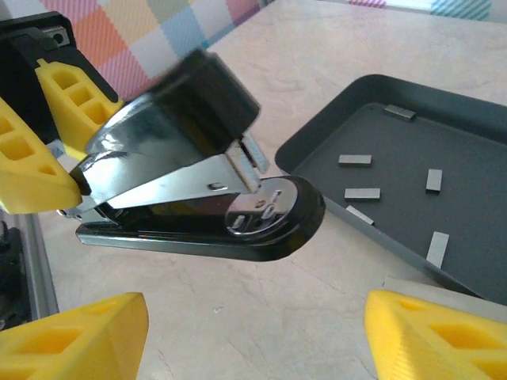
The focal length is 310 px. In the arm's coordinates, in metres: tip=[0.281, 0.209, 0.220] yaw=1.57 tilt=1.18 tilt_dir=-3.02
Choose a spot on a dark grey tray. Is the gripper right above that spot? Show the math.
Dark grey tray: at (455, 134)
Spot straight below the gripper: below the image
Error right in the image ≈ 0.179 m
Error up in the image ≈ 0.239 m
Image right, in the arm's axes = (cos(yaw), sin(yaw)) = (cos(1.57), sin(1.57)) = (0.001, 1.000)
Image up, in the arm's axes = (-sin(yaw), cos(yaw)) = (-1.000, 0.001)
Move = error right · image right + error up · image up = 0.179 · (0.001, 1.000) + 0.239 · (-1.000, 0.001) = (-0.239, 0.179) m
Target = tip + move = (0.281, 0.209) + (-0.239, 0.179) = (0.042, 0.388) m
Distance to move = √((-0.239)² + 0.179²) = 0.299 m
Lined up (within 0.02 m)? 0.299 ≥ 0.02, so no
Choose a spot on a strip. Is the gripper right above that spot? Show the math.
Strip: at (440, 239)
Spot straight below the gripper: below the image
Error right in the image ≈ 0.118 m
Error up in the image ≈ 0.114 m
Image right, in the arm's axes = (cos(yaw), sin(yaw)) = (cos(1.57), sin(1.57)) = (0.001, 1.000)
Image up, in the arm's axes = (-sin(yaw), cos(yaw)) = (-1.000, 0.001)
Move = error right · image right + error up · image up = 0.118 · (0.001, 1.000) + 0.114 · (-1.000, 0.001) = (-0.114, 0.118) m
Target = tip + move = (0.281, 0.209) + (-0.114, 0.118) = (0.167, 0.327) m
Distance to move = √((-0.114)² + 0.118²) = 0.164 m
Lined up (within 0.02 m)? 0.164 ≥ 0.02, so no
